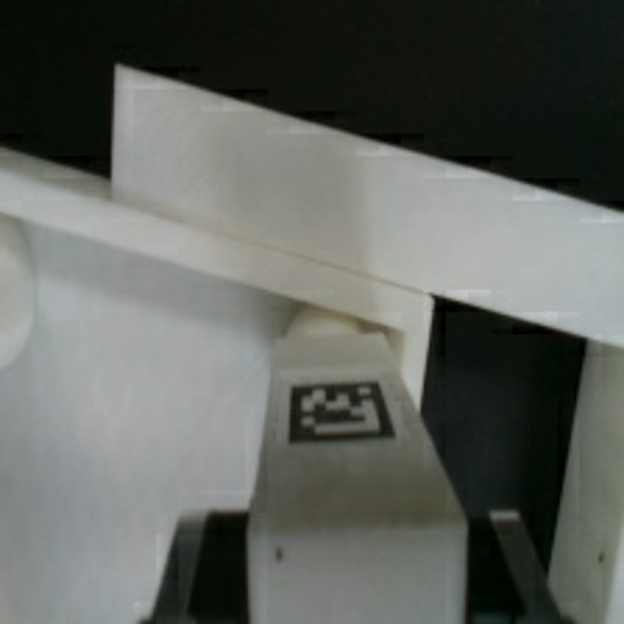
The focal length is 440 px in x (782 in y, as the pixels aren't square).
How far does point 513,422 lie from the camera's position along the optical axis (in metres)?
0.16

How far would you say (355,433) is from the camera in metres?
0.08

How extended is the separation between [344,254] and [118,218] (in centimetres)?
6.1

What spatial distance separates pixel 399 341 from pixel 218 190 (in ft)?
0.18

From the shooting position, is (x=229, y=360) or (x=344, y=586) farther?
(x=229, y=360)

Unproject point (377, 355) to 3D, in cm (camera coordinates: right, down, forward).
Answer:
(1.6, 0.7, 11.7)

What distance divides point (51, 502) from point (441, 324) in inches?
5.53

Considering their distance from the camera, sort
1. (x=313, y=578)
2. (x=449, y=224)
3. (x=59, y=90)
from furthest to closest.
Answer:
(x=59, y=90), (x=449, y=224), (x=313, y=578)

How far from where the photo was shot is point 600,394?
5.64 inches

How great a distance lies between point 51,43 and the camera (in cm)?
14.1

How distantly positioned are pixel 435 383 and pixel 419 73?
0.06 metres

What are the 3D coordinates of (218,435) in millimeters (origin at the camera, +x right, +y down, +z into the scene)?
(-34, 25, 153)

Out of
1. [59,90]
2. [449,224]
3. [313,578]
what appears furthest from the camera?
[59,90]

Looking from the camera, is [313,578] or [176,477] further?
[176,477]

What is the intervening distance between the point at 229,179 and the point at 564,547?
0.435ft

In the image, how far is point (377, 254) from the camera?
0.12m

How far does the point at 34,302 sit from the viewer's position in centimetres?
14.6

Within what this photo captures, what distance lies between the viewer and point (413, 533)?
2.40 inches

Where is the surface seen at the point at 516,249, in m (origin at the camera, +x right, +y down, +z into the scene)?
(0.055, -0.009, 0.121)

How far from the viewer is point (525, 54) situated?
142 millimetres

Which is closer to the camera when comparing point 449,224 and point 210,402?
point 449,224

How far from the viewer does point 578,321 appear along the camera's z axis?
0.12 m

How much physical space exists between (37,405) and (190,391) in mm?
52
